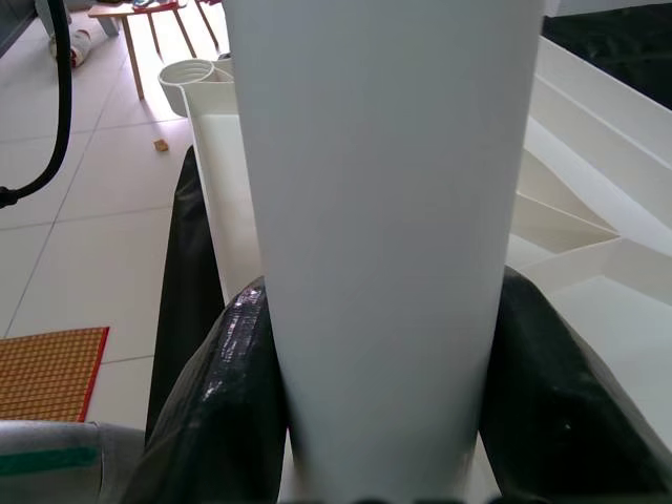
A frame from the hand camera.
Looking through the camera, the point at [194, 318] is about 25 centimetres away.
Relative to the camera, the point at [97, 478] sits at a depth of 32 centimetres.
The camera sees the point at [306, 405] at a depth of 7 centimetres.
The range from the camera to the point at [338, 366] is 6 centimetres.
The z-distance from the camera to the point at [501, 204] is 6 centimetres.
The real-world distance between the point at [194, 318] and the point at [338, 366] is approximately 21 centimetres.
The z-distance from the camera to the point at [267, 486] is 6 centimetres.
